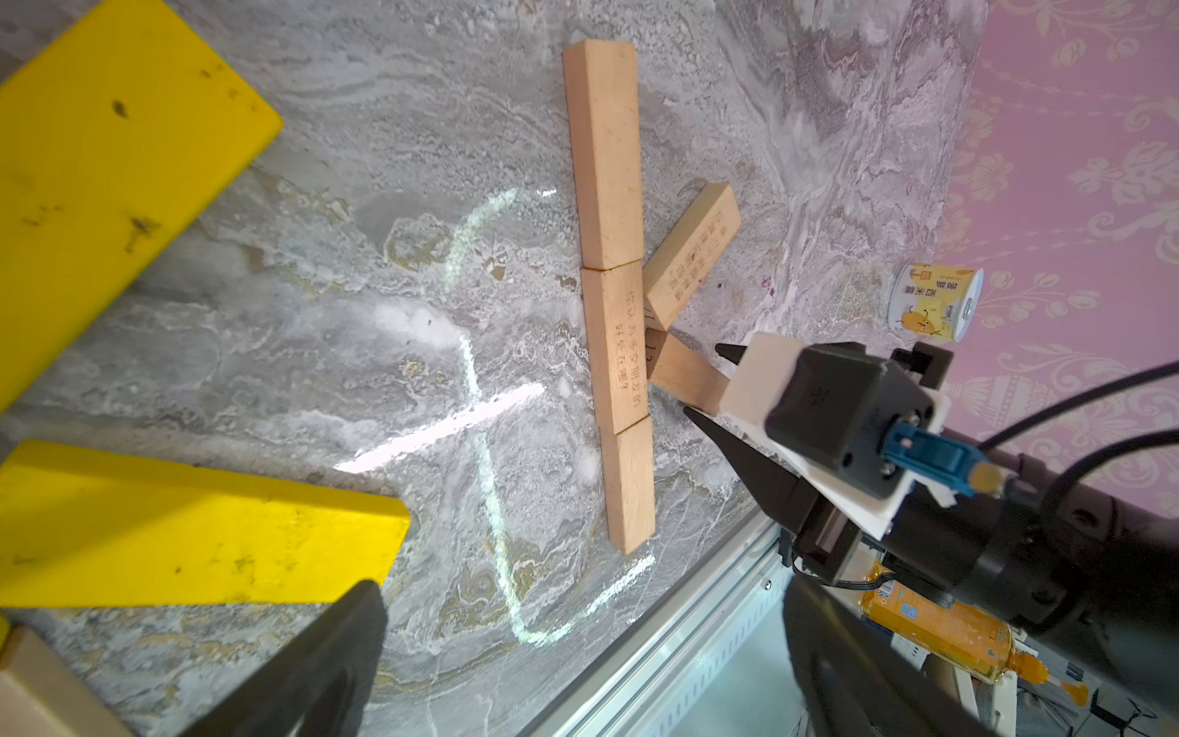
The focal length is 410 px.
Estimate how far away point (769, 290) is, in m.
0.290
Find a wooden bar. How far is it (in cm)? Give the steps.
Position in the image: (697, 239)
Endpoints: (644, 315), (732, 190)
Size in pixels = sqrt((732 - 644)^2 + (315 - 190)^2) = 153 px
Actual size ≈ 7.8 cm
Distance from the camera = focal length * actual size / size in pixels = 410 * 7.8 / 153 = 20.9 cm
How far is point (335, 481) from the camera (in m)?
0.138
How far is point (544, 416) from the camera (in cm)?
18.8
